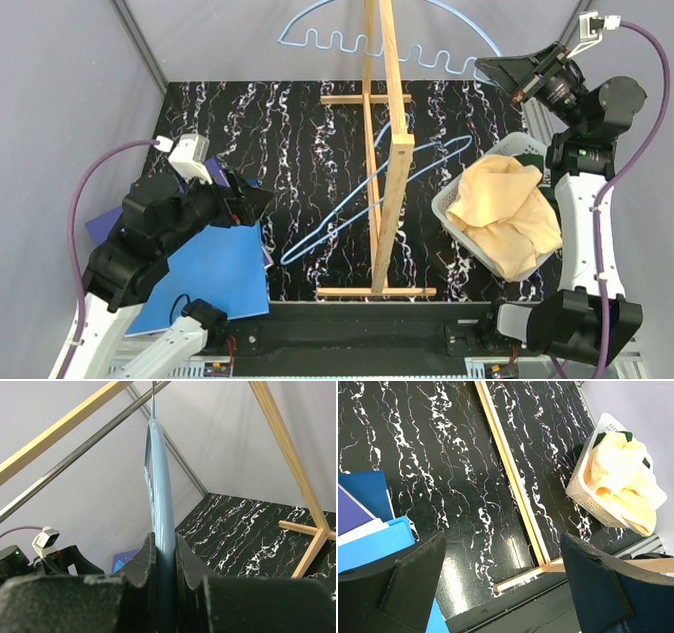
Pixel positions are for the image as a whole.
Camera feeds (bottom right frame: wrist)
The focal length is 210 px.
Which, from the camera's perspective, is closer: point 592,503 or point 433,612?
point 433,612

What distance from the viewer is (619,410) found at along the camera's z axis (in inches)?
32.00

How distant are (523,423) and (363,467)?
1.481 feet

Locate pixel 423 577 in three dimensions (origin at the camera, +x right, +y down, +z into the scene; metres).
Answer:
(-0.043, 0.036, 0.106)

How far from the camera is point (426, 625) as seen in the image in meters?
0.112

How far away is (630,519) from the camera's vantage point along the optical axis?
53.2 centimetres

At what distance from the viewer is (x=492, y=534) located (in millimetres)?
483

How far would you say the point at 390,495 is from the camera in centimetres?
41.0

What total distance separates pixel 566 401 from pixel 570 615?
0.733 metres

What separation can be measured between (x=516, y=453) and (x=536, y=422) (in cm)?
16.0

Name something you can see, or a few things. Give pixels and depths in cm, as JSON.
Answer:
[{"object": "t-shirt", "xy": [621, 480], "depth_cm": 54.9}]

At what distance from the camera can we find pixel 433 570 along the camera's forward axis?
0.394 feet

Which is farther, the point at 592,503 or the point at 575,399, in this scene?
the point at 575,399

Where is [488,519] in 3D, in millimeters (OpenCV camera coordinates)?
(-43, 25, 491)

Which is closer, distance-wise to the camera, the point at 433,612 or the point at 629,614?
the point at 629,614

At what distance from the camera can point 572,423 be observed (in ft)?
2.470

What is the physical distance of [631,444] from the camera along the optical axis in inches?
22.88

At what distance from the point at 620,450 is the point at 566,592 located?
401mm
